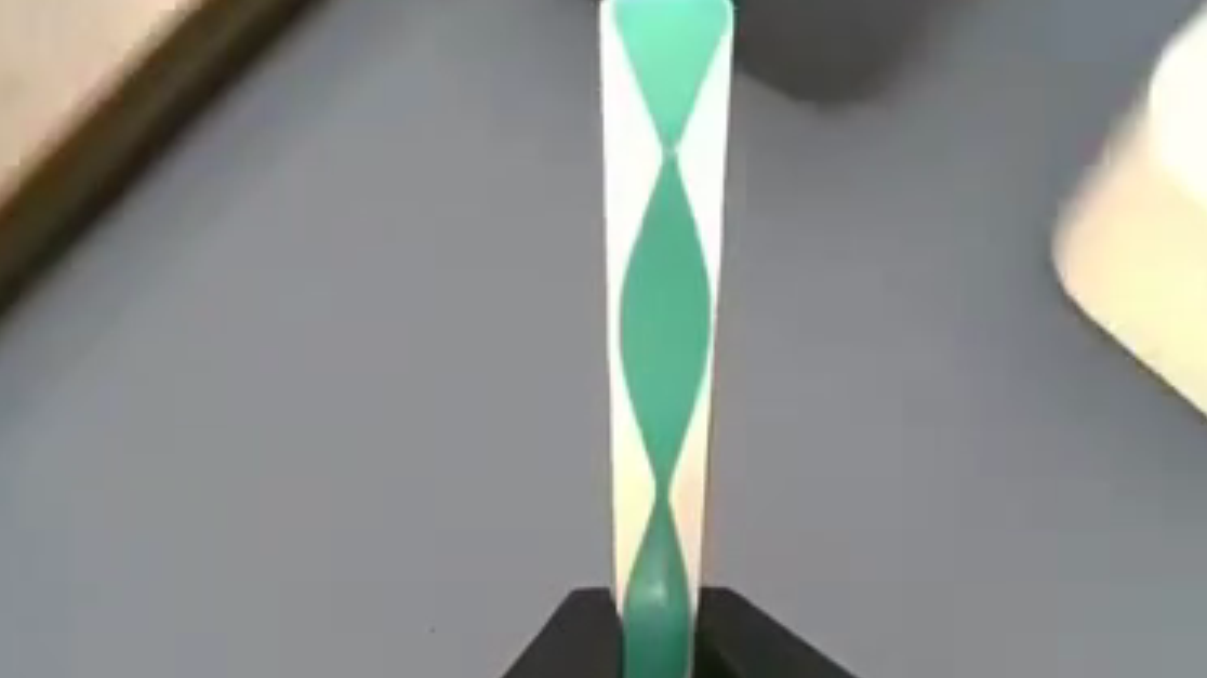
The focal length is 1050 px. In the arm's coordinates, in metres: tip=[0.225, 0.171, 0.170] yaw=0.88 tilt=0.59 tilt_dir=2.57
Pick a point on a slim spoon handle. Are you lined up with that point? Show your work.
Slim spoon handle: pixel (666, 342)
Going straight down, the gripper lands at: (644, 673)
Gap right in the image ≈ 0.002 m
Gap up in the image ≈ 0.020 m
Image right, in the arm's axes = (cos(yaw), sin(yaw)) = (cos(0.88), sin(0.88)) = (0.637, 0.771)
Image up, in the arm's axes = (-sin(yaw), cos(yaw)) = (-0.771, 0.637)
Move = gap right · image right + gap up · image up = 0.002 · (0.637, 0.771) + 0.020 · (-0.771, 0.637) = (-0.014, 0.014) m
Goal = tip + move = (0.225, 0.171) + (-0.014, 0.014) = (0.211, 0.185) m
Length of the move = √((-0.014)² + 0.014²) = 0.01980 m
Lined up (within 0.02 m)? 0.01980 < 0.02, so yes
